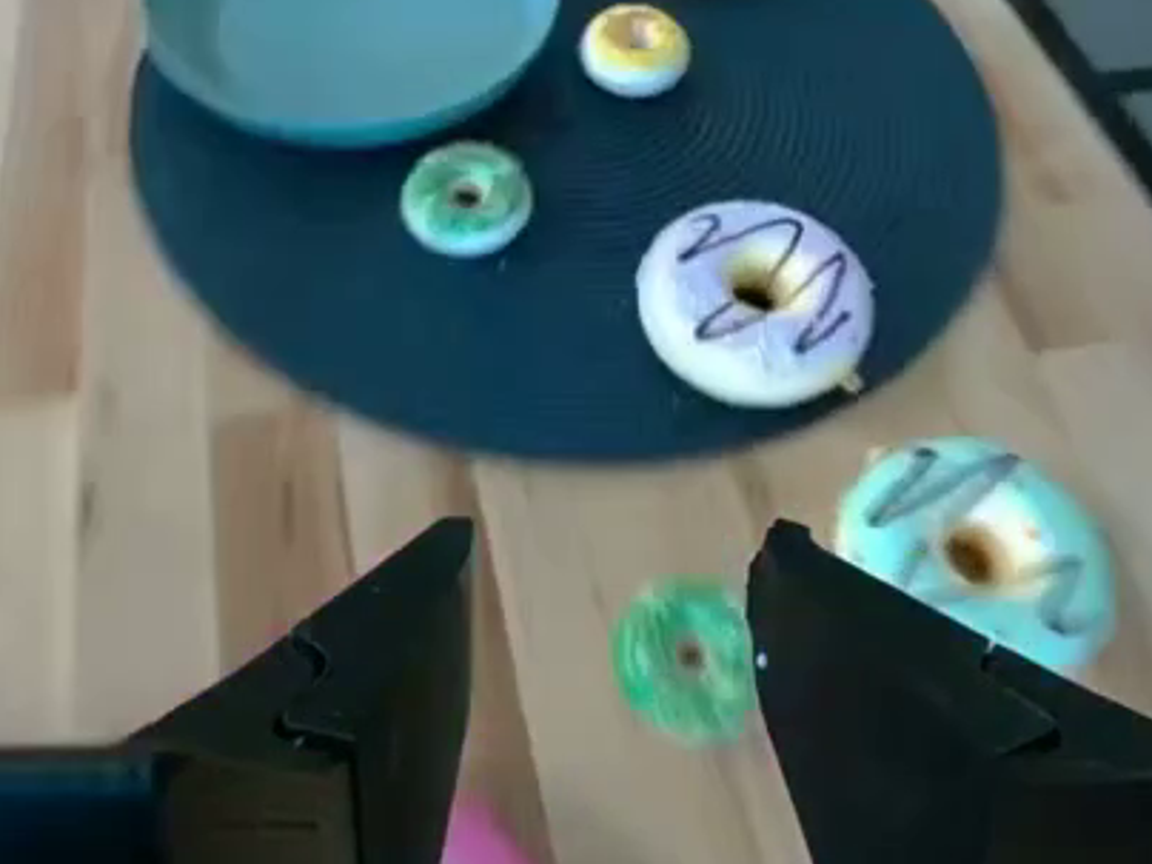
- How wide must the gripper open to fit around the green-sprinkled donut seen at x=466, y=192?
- The real-world width of the green-sprinkled donut seen at x=466, y=192 is close to 5.2 cm.
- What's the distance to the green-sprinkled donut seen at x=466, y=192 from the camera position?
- The depth of the green-sprinkled donut seen at x=466, y=192 is 37.3 cm.
